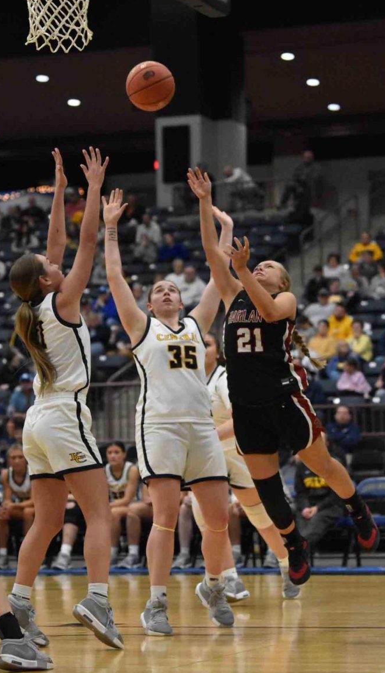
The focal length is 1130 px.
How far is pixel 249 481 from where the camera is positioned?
8773mm

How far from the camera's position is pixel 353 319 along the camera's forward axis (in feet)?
58.0

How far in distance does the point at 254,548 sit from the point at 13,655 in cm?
676

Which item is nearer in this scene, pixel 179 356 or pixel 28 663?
pixel 28 663

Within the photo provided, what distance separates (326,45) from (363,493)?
1466 cm

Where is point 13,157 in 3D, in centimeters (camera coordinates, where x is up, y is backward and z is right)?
(522, -3279, -522)

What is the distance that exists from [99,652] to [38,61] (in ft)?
68.9

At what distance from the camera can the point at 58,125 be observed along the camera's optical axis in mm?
30676

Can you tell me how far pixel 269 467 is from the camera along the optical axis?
698 cm

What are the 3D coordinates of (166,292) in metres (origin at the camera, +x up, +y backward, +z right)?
(0.28, -7.18, -0.17)

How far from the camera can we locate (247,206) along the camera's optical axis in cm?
2251

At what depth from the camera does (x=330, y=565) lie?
12.0 meters

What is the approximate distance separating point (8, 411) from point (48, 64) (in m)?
11.9

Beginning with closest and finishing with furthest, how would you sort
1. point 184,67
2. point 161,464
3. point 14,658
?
point 14,658 → point 161,464 → point 184,67

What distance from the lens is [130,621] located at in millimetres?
7596

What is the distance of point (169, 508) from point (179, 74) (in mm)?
16947

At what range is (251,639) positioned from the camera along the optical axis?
650 centimetres

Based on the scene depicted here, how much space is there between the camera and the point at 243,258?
6.58 m

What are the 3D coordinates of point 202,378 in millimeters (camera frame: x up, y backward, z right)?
(-269, -7137, 61)

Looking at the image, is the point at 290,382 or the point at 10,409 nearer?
the point at 290,382

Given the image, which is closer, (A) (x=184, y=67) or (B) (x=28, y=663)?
(B) (x=28, y=663)

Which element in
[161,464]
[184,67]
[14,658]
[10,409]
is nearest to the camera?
[14,658]

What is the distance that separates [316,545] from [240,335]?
596cm
